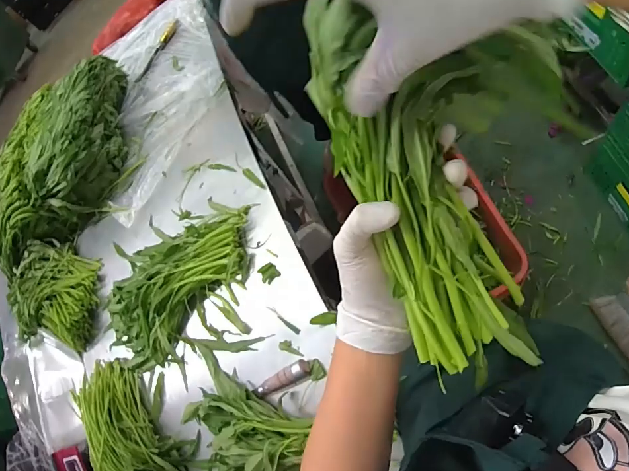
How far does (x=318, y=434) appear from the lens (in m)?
0.319

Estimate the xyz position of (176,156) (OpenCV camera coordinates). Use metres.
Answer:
(-0.300, -0.165, 0.820)

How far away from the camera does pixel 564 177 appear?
1252 millimetres

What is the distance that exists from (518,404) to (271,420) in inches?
16.82

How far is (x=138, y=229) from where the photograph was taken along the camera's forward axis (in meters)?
0.820

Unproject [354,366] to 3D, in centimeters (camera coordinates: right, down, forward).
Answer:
(2.8, 10.0, 30.1)

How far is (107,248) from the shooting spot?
0.866 metres

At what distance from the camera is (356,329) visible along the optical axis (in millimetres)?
297

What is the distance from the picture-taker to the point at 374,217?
0.806 ft

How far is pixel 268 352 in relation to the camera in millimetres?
648

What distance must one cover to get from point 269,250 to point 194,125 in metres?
0.350

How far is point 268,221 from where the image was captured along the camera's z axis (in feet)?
2.292

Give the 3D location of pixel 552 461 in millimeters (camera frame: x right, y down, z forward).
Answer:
(138, 142, 190)

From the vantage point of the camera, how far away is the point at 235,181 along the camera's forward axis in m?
0.750
